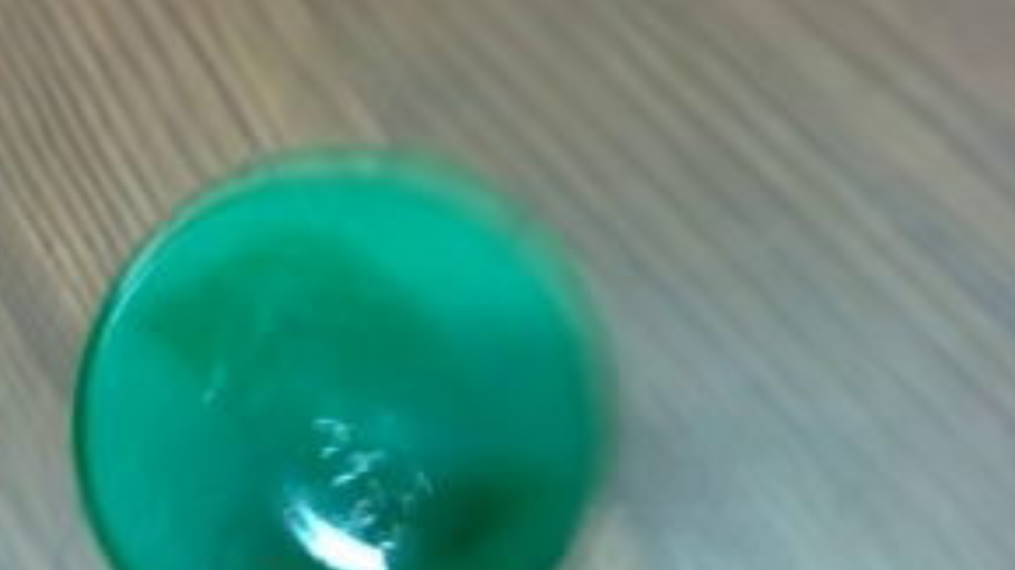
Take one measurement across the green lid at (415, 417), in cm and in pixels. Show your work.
Physical span ≈ 6.2 cm
Opposite edges: (75, 417), (603, 417)
Apparent span = 603 − 75 = 528 px
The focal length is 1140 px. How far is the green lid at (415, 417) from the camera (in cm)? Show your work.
Distance = focal length × physical span ÷ apparent span = 1140 × 6.2 ÷ 528 = 13.4 cm
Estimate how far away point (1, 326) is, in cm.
22.8
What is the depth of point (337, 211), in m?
0.133
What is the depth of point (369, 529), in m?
0.128
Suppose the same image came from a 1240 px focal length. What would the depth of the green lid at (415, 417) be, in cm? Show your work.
Distance = focal length × physical span ÷ apparent span = 1240 × 6.2 ÷ 528 = 14.6 cm
